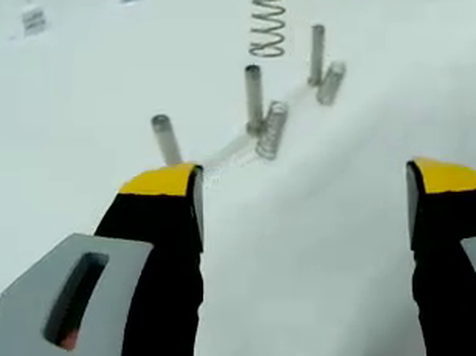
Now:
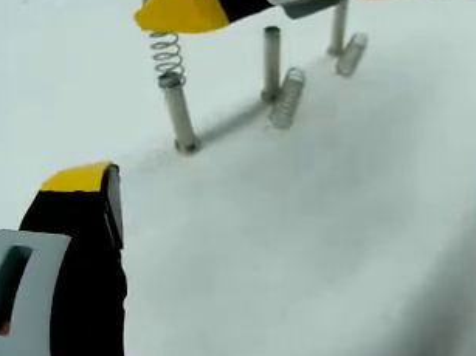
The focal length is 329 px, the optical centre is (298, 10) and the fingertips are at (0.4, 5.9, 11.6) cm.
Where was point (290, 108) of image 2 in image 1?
[275, 139]
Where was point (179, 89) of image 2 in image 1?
[168, 127]
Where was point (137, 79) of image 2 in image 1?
[126, 118]
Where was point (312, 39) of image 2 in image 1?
[291, 72]
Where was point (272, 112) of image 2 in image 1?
[257, 144]
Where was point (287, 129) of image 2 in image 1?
[273, 159]
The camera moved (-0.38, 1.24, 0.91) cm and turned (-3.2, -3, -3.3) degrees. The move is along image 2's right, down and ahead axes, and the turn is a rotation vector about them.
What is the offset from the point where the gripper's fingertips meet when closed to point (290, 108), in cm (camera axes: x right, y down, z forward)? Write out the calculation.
Match in image 1: (275, 139)
Lens distortion: too large to triangulate
Estimated depth: about 22.5 cm
Right of the camera: about -0.6 cm
Down from the camera: about 6.9 cm
From the fingertips = (right, down, depth) - fingertips = (-0.6, 6.9, 22.5) - (0.4, 5.9, 11.6) = (-1.0, 1.0, 10.9) cm
Between the fingers? no
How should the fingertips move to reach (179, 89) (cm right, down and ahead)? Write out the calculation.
Match in image 1: (168, 127)
Lens distortion: too large to triangulate
Estimated depth: about 16.6 cm
Right of the camera: about -6.4 cm
Down from the camera: about 4.2 cm
From the fingertips = (right, down, depth) - fingertips = (-6.4, 4.2, 16.6) - (0.4, 5.9, 11.6) = (-6.8, -1.7, 5.0) cm
Between the fingers? no
